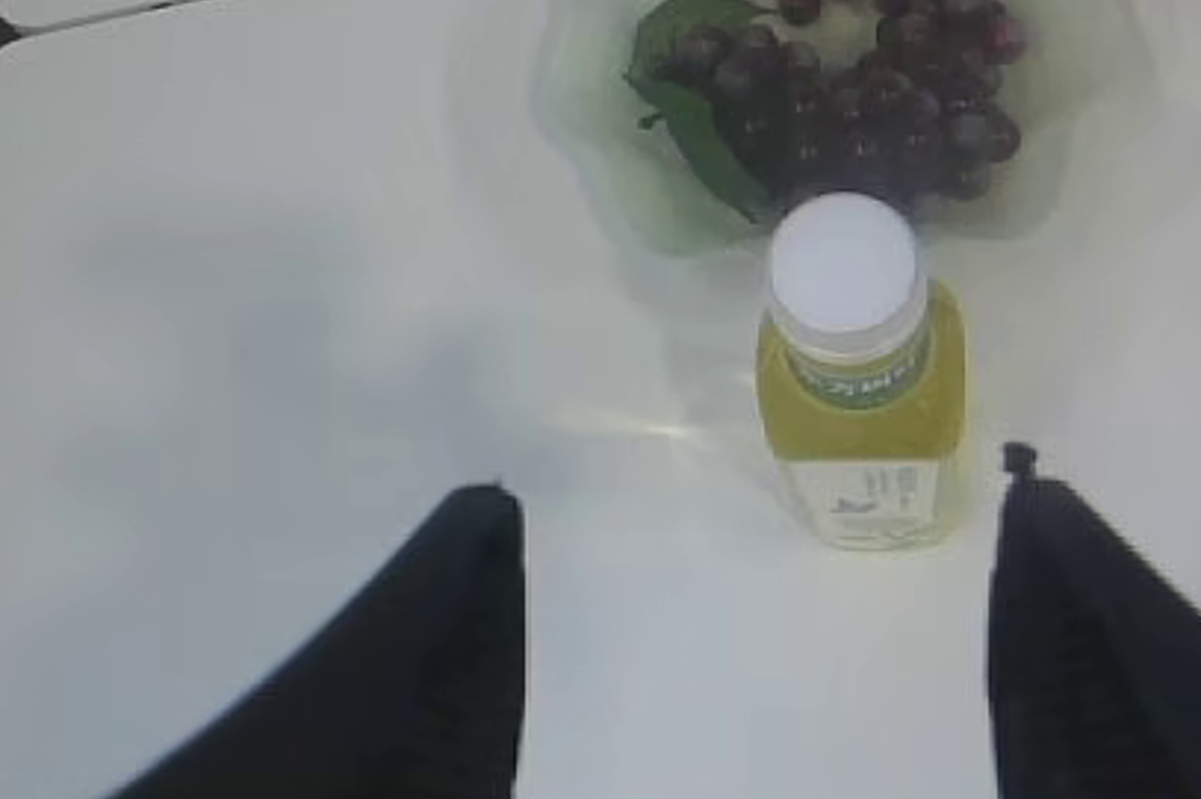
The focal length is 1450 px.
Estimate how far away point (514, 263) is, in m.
0.60
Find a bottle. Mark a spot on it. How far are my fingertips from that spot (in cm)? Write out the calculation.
Where the fingertips would meet: pixel (756, 590), depth ≈ 12.0 cm
Bottle: pixel (860, 340), depth ≈ 35.5 cm
Forward = object depth - fingertip depth = 35.5 - 12.0 = 23.5 cm
Right of the fingertips ≈ 3.0 cm
Down from the fingertips ≈ 0.1 cm
Distance = sqrt(forward^2 + right^2 + down^2) = sqrt(23.5^2 + 3.0^2 + 0.1^2) = 23.7 cm
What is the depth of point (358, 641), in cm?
9.1
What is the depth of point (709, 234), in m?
0.55
